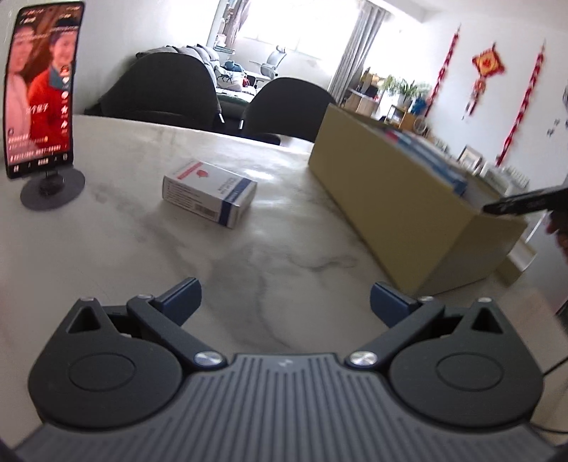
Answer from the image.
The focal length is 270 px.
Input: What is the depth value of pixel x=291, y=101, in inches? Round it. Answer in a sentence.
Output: The depth of pixel x=291, y=101 is 39 in.
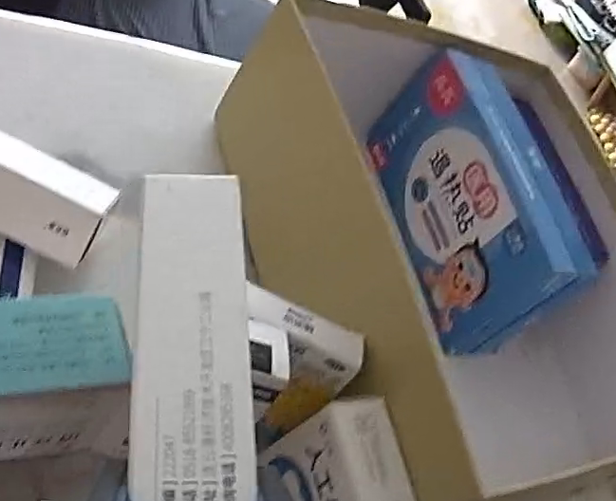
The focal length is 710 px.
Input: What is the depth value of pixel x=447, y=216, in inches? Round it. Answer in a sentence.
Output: The depth of pixel x=447, y=216 is 18 in.
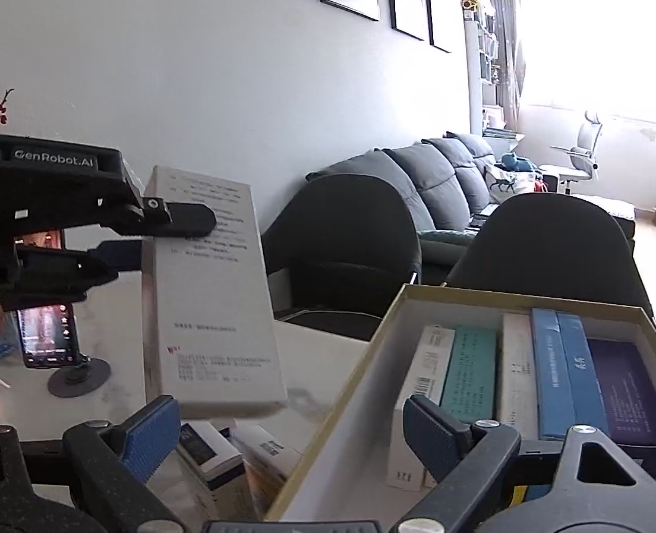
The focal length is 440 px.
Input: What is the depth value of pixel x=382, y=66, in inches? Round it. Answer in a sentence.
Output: The depth of pixel x=382, y=66 is 77 in.
